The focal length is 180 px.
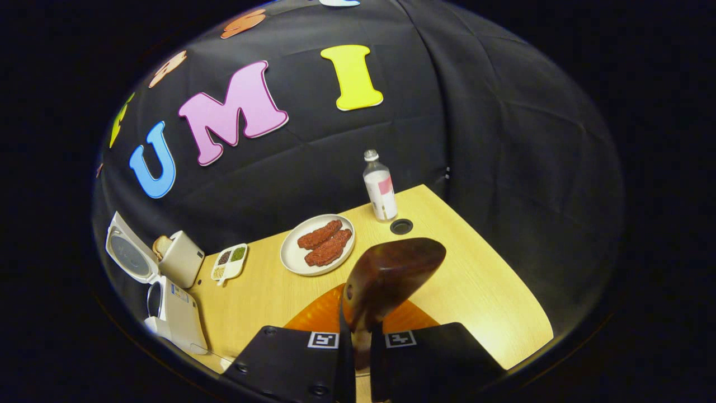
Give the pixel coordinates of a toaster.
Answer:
(180, 258)

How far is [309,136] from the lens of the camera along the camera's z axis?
50.7 cm

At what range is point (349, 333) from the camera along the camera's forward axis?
2.72 inches

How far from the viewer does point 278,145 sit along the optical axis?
0.49 metres

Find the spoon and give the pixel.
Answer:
[391, 268]

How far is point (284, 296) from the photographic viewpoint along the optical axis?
12.74 inches

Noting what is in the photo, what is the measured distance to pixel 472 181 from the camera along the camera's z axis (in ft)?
2.15

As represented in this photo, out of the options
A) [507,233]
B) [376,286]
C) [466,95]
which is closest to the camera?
[376,286]

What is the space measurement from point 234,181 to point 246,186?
5.2 cm

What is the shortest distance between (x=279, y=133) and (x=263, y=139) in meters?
0.06

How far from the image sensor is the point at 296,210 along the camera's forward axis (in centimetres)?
63.1

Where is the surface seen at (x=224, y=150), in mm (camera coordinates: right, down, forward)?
(-442, -205, 431)

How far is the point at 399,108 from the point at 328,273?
61.8cm

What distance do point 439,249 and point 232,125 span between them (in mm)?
625

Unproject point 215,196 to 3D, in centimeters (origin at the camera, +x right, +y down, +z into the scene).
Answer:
(-52.8, -3.7, 49.8)

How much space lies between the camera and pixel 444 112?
1.931 feet

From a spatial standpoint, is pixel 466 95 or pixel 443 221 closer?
pixel 443 221

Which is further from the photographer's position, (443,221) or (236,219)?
(236,219)

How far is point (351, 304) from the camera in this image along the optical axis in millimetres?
74

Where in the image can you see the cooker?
(170, 314)
